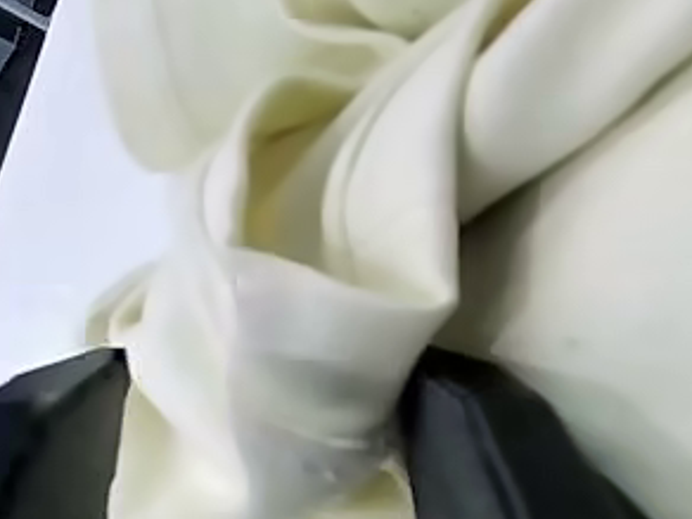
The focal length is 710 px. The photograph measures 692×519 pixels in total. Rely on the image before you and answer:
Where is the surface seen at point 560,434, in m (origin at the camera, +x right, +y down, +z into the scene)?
(0.020, 0.016, 0.067)

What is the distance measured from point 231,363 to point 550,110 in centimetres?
4.5

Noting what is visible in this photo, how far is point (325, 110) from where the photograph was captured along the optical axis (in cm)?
10.3

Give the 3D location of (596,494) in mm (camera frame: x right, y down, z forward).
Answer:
(22, 20, 61)

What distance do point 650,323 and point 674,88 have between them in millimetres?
24

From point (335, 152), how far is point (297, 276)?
24mm

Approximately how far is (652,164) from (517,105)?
15mm

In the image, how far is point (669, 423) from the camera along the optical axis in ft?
0.24

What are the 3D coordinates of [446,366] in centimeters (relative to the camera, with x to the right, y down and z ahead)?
(1.1, 1.2, 7.9)

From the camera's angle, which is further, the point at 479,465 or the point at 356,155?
the point at 356,155

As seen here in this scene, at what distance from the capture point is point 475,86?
0.275ft

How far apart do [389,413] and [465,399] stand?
0.61 inches

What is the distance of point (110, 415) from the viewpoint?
84 millimetres

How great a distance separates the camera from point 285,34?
0.13m

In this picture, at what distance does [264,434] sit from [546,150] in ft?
0.15

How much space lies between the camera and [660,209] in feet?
0.25

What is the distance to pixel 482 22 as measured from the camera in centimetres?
8.7

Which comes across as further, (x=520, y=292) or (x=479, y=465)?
(x=520, y=292)

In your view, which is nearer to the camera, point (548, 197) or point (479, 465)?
point (479, 465)

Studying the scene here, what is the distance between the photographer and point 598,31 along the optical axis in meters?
0.08

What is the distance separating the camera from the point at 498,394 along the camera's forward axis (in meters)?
0.07
